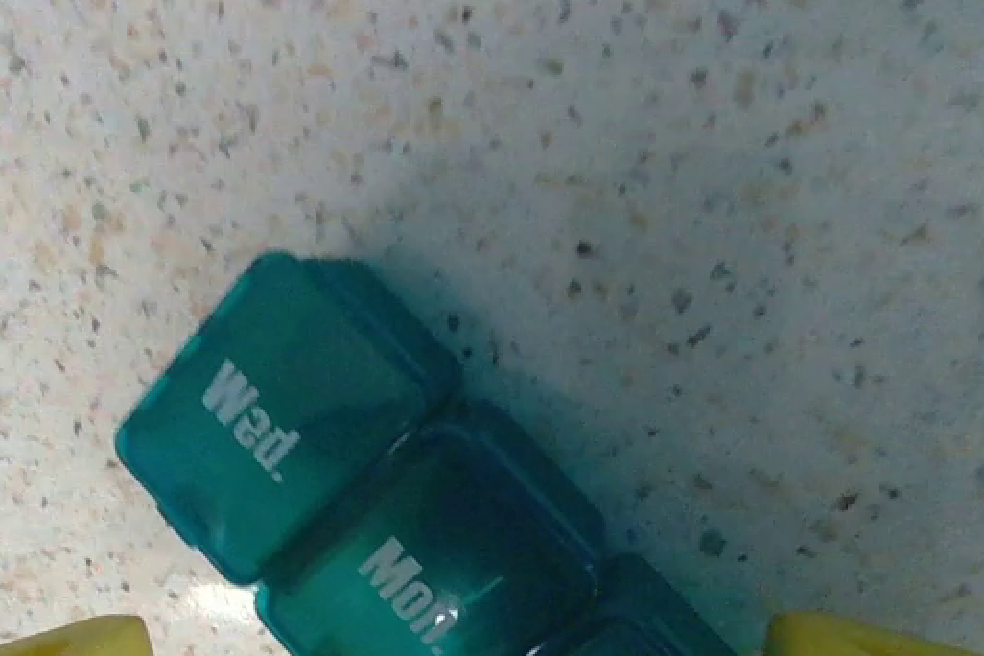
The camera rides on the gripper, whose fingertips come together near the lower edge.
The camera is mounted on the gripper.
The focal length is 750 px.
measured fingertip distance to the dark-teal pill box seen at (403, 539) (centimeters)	1.6
